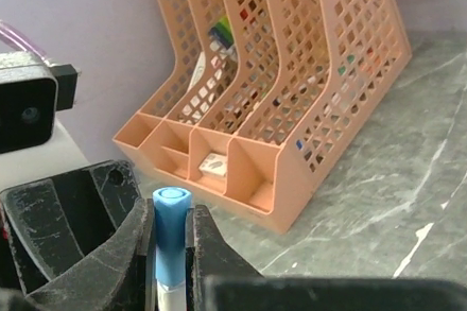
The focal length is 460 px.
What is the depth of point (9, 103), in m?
0.200
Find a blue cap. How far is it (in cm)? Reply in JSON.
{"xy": [171, 197], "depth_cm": 14.6}
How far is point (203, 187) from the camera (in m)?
0.624
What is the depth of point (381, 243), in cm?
47.1
